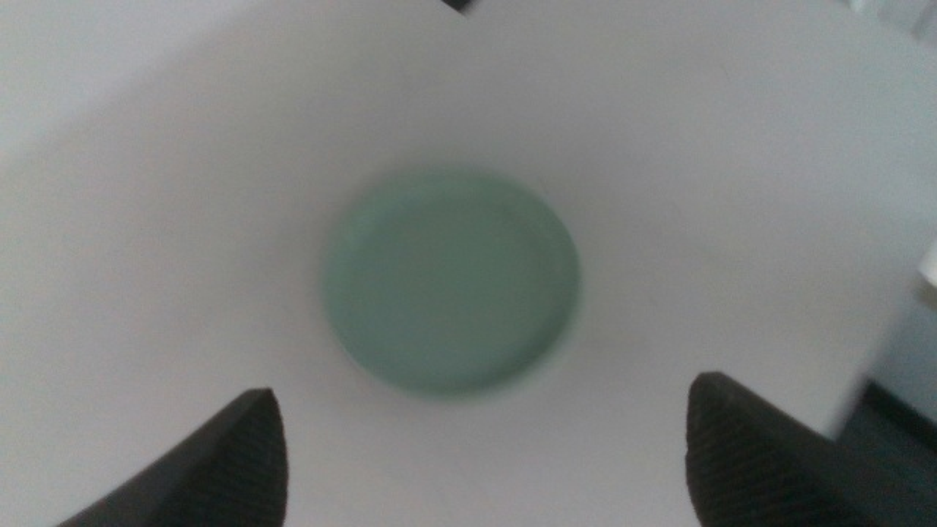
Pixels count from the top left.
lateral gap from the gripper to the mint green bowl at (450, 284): 0.017 meters to the left
